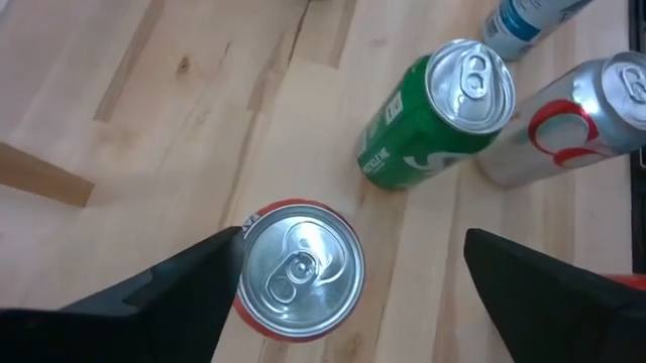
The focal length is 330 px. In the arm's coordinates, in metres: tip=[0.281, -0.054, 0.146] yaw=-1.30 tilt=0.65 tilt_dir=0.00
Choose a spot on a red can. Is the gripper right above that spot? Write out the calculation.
Red can: at (299, 269)
Where the gripper would land: (334, 249)
Offset right in the image ≈ -0.015 m
Offset up in the image ≈ -0.008 m
Image right, in the arm's axes = (cos(yaw), sin(yaw)) = (cos(-1.30), sin(-1.30)) = (0.267, -0.964)
Image up, in the arm's axes = (-sin(yaw), cos(yaw)) = (0.964, 0.267)
Move = offset right × image right + offset up × image up = -0.015 × (0.267, -0.964) + (-0.008) × (0.964, 0.267) = (-0.012, 0.012) m
Target = tip + move = (0.281, -0.054) + (-0.012, 0.012) = (0.269, -0.042) m
Distance to move = √((-0.012)² + 0.012²) = 0.017 m
Lined up (within 0.02 m)? 0.017 < 0.02, so yes
